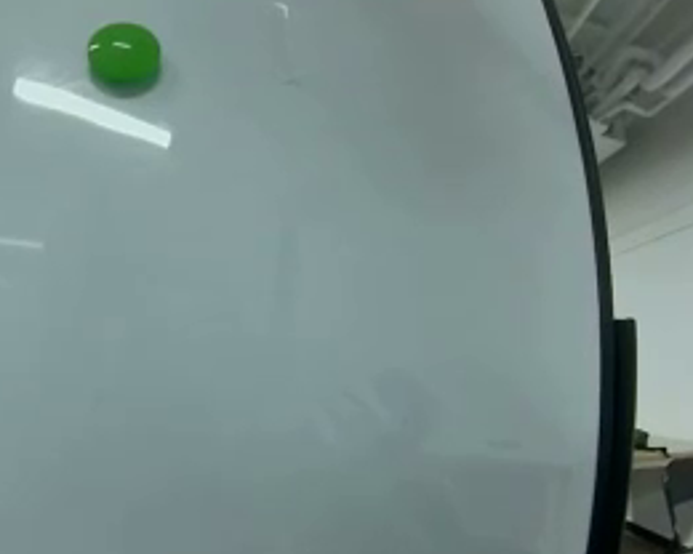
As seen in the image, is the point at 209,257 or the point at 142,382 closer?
the point at 142,382

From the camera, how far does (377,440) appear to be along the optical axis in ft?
0.57

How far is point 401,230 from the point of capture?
0.678 ft

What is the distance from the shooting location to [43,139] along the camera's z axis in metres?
0.13

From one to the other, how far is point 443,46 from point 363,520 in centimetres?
28.9

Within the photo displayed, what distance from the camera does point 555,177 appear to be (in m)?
0.30

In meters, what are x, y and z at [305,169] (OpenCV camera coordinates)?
(-0.018, -0.050, 0.186)

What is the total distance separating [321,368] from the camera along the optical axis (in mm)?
168

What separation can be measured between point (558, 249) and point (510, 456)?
0.490 feet

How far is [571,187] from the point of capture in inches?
12.16

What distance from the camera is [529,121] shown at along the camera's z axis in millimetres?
296

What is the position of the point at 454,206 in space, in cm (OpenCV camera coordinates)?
(6.0, -4.0, 23.1)

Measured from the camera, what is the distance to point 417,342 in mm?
197

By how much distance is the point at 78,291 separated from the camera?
4.98 inches

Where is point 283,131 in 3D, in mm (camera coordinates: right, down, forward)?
(-27, -67, 185)

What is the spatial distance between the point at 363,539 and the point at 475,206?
192 millimetres

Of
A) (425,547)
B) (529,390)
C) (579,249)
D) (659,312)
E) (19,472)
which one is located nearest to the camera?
(19,472)

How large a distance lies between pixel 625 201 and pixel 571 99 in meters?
3.65

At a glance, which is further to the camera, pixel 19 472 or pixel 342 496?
pixel 342 496

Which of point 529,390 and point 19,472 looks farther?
point 529,390

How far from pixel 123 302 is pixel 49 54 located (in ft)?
0.37

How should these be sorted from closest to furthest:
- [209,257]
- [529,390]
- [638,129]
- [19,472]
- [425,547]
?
[19,472]
[209,257]
[425,547]
[529,390]
[638,129]

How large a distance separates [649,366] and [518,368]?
3.37m
